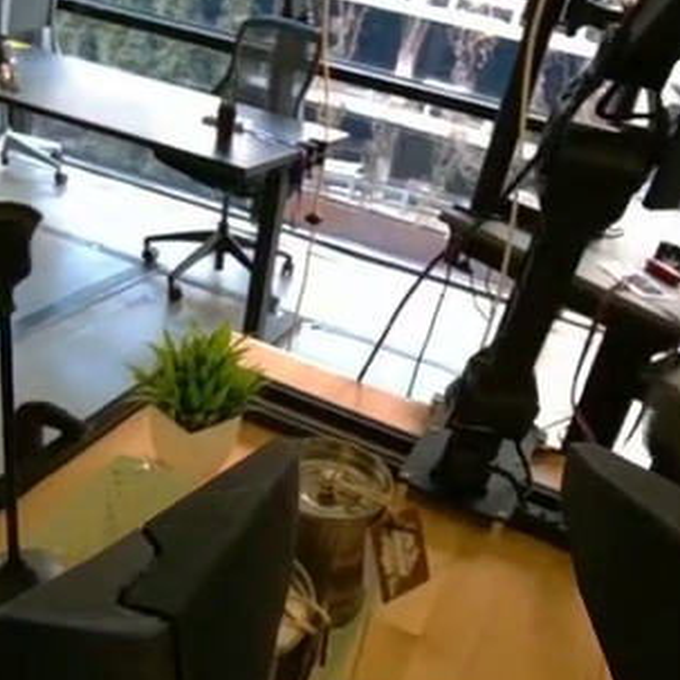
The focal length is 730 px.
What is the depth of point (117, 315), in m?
2.86
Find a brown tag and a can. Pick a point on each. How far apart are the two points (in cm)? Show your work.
Brown tag: at (402, 562), depth ≈ 42.3 cm
Can: at (346, 483), depth ≈ 42.9 cm
Gap across the image ≈ 5.5 cm
Depth gap = 42.9 - 42.3 = 0.6 cm
Total distance = √(gap across the image² + depth gap²) = √(5.5² + 0.6²) = 5.5 cm
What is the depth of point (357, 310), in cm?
324.9
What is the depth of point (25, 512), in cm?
66.0
